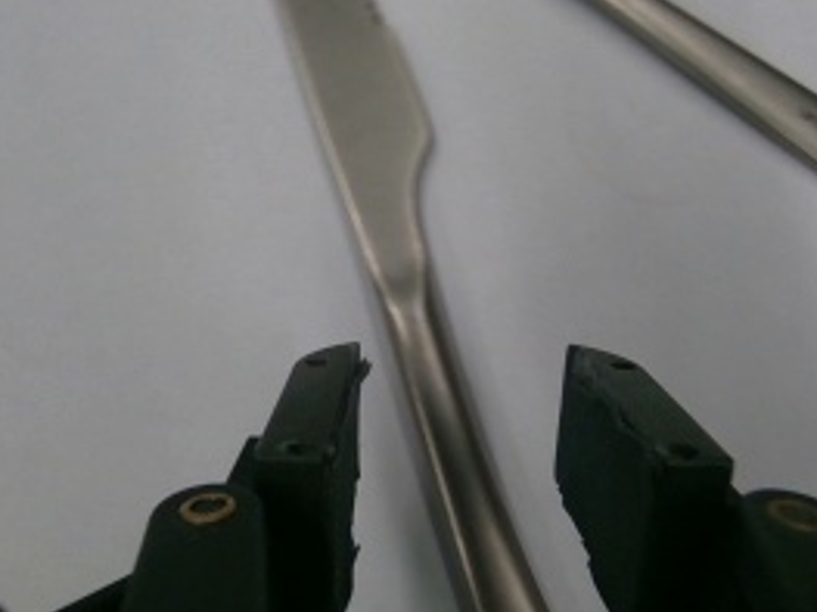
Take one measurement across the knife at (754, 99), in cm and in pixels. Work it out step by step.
Physical span ≈ 1.2 cm
Edge pixels: (742, 117), (775, 68)
Apparent span = √((775 − 742)² + (117 − 68)²) = 59 px
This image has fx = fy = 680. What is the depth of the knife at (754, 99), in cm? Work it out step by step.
Depth = focal length × physical span ÷ apparent span = 680 × 1.2 ÷ 59 = 13.8 cm
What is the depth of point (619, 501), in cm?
7.4
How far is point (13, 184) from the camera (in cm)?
13.4
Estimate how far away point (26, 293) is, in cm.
13.2
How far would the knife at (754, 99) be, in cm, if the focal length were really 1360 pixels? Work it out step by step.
Depth = focal length × physical span ÷ apparent span = 1360 × 1.2 ÷ 59 = 27.7 cm
